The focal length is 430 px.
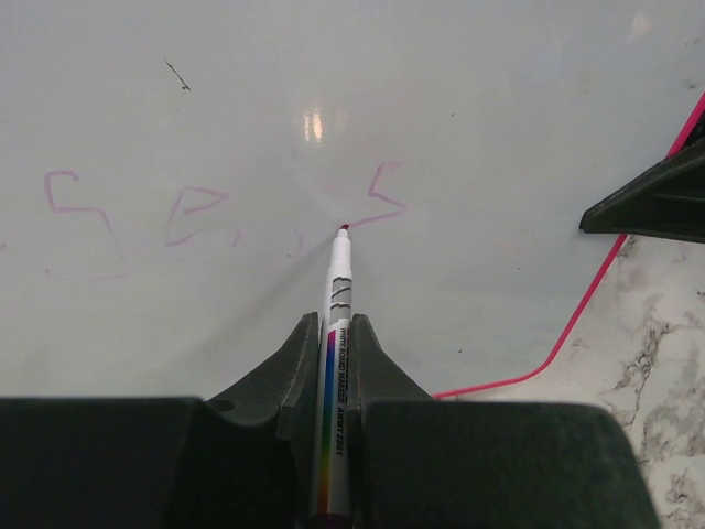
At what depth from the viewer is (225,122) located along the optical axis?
148 millimetres

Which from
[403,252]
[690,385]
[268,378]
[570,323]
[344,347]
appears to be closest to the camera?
[268,378]

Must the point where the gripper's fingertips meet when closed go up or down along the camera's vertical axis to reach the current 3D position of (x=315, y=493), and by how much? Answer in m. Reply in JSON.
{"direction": "down", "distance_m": 0.027}

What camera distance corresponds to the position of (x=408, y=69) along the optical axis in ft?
0.50

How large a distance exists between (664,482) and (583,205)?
27.6 centimetres

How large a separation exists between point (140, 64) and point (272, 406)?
11.5 centimetres

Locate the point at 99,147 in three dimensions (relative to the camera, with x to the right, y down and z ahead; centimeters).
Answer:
(-8.5, -4.1, 14.2)

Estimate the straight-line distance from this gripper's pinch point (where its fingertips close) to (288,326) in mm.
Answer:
91

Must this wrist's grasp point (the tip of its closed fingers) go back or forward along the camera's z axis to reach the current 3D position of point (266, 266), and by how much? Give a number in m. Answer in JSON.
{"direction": "forward", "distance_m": 0.050}

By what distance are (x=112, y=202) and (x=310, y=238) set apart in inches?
3.10

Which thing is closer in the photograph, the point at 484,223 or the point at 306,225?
the point at 306,225

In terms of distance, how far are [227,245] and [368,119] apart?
78 mm

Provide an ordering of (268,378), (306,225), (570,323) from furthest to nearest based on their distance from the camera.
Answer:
(570,323), (306,225), (268,378)

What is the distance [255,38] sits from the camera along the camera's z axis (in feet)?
0.44

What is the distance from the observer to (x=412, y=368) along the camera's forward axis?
0.958 ft

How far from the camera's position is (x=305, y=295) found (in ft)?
0.72

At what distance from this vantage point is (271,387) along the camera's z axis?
85 millimetres

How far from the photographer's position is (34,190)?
0.15 meters

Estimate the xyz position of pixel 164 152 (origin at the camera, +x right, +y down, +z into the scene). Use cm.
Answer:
(-6.7, -4.1, 14.9)

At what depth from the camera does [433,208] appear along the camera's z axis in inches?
7.91

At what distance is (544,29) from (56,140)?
6.85 inches

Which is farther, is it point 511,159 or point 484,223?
point 484,223

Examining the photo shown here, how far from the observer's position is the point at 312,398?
0.264 feet

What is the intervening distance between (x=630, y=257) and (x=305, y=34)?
43.7 cm

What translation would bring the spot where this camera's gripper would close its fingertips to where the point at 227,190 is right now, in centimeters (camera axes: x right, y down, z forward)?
(-4.3, -4.9, 1.7)

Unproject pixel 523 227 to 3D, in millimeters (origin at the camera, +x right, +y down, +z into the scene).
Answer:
(88, -22, 226)

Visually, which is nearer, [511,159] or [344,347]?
[344,347]
